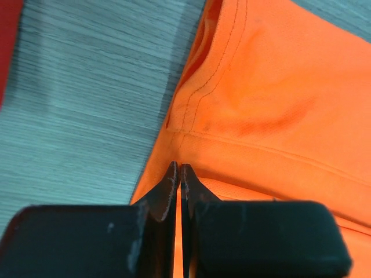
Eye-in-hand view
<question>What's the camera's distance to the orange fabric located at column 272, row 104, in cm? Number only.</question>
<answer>15.7</answer>
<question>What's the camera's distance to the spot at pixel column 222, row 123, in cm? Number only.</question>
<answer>15.5</answer>
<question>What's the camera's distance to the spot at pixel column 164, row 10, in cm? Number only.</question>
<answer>12.5</answer>
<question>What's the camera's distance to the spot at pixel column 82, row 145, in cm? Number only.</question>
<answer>14.5</answer>
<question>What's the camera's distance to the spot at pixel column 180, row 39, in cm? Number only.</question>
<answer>13.3</answer>
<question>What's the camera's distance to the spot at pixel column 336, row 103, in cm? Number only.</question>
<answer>16.8</answer>
